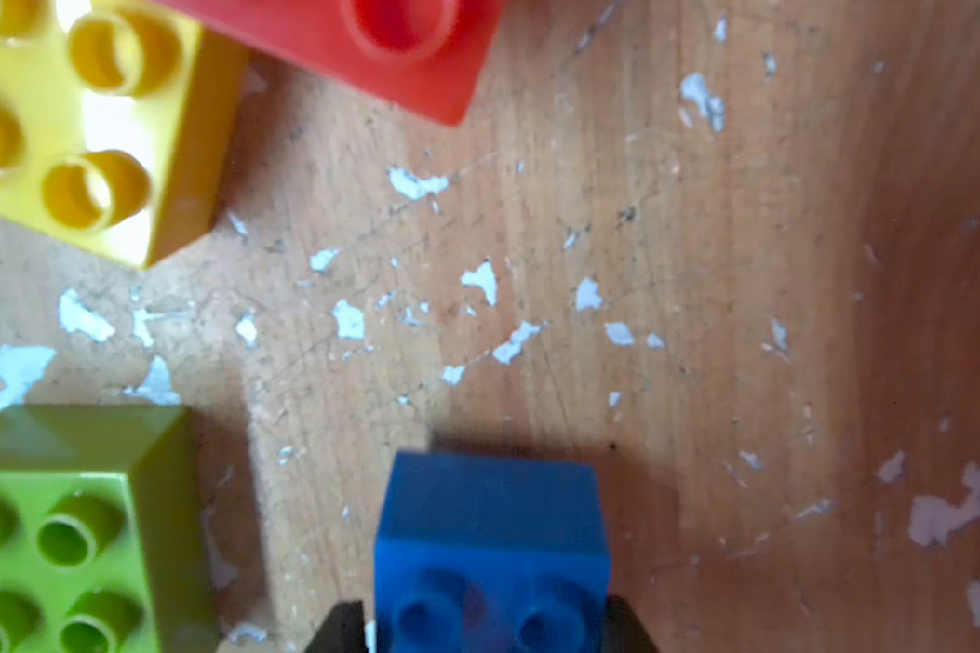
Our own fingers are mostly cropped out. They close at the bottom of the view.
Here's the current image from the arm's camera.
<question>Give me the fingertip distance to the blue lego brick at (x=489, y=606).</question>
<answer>1.4 cm</answer>
